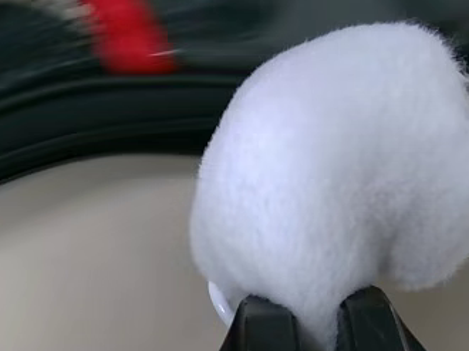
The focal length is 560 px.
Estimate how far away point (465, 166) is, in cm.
8.4
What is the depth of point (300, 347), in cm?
7.2
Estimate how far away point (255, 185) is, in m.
0.079
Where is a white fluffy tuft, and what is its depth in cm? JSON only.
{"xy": [348, 175], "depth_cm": 7.8}
